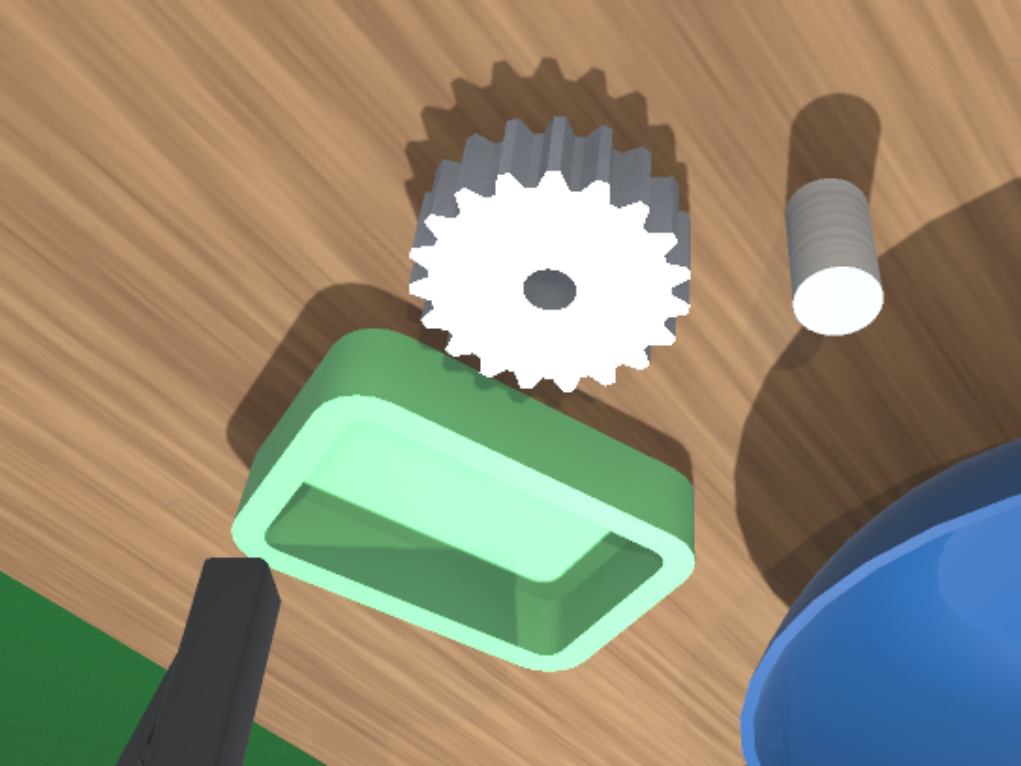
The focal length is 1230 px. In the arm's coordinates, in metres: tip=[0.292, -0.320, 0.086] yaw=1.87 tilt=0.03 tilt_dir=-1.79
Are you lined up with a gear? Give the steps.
Gear: pixel (558, 226)
Where the gripper would land: (675, 49)
Gap right in the image ≈ -0.020 m
Gap up in the image ≈ -0.024 m
Image right, in the arm's axes = (cos(yaw), sin(yaw)) = (cos(1.87), sin(1.87)) = (-0.295, 0.956)
Image up, in the arm's axes = (-sin(yaw), cos(yaw)) = (-0.956, -0.295)
Move = gap right × image right + gap up × image up = -0.020 × (-0.295, 0.956) + (-0.024) × (-0.956, -0.295) = (0.029, -0.012) m
Target = tip + move = (0.292, -0.320) + (0.029, -0.012) = (0.321, -0.332) m
Distance to move = √(0.029² + (-0.012)²) = 0.031 m
Lined up (within 0.02 m)? 0.031 ≥ 0.02, so no
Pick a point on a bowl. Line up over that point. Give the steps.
Bowl: pixel (982, 680)
Where the gripper would land: (675, 49)
Gap right in the image ≈ 0.089 m
Gap up in the image ≈ -0.179 m
Image right, in the arm's axes = (cos(yaw), sin(yaw)) = (cos(1.87), sin(1.87)) = (-0.295, 0.956)
Image up, in the arm's axes = (-sin(yaw), cos(yaw)) = (-0.956, -0.295)
Move = gap right × image right + gap up × image up = 0.089 × (-0.295, 0.956) + (-0.179) × (-0.956, -0.295) = (0.145, 0.138) m
Target = tip + move = (0.292, -0.320) + (0.145, 0.138) = (0.437, -0.182) m
Distance to move = √(0.145² + 0.138²) = 0.200 m
Lined up before moving (within 0.02 m)? 0.200 ≥ 0.02, so no
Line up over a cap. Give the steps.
Cap: pixel (832, 258)
Where the gripper would land: (675, 49)
Gap right in the image ≈ 0.028 m
Gap up in the image ≈ -0.024 m
Image right, in the arm's axes = (cos(yaw), sin(yaw)) = (cos(1.87), sin(1.87)) = (-0.295, 0.956)
Image up, in the arm's axes = (-sin(yaw), cos(yaw)) = (-0.956, -0.295)
Move = gap right × image right + gap up × image up = 0.028 × (-0.295, 0.956) + (-0.024) × (-0.956, -0.295) = (0.015, 0.034) m
Target = tip + move = (0.292, -0.320) + (0.015, 0.034) = (0.307, -0.286) m
Distance to move = √(0.015² + 0.034²) = 0.037 m
Lined up before moving (within 0.02 m)? 0.037 ≥ 0.02, so no
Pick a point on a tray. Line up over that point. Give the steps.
Tray: pixel (457, 517)
Where the gripper would land: (675, 49)
Gap right in the image ≈ -0.048 m
Gap up in the image ≈ -0.122 m
Image right, in the arm's axes = (cos(yaw), sin(yaw)) = (cos(1.87), sin(1.87)) = (-0.295, 0.956)
Image up, in the arm's axes = (-sin(yaw), cos(yaw)) = (-0.956, -0.295)
Move = gap right × image right + gap up × image up = -0.048 × (-0.295, 0.956) + (-0.122) × (-0.956, -0.295) = (0.131, -0.010) m
Target = tip + move = (0.292, -0.320) + (0.131, -0.010) = (0.423, -0.330) m
Distance to move = √(0.131² + (-0.010)²) = 0.131 m
Lined up before moving (within 0.02 m)? 0.131 ≥ 0.02, so no
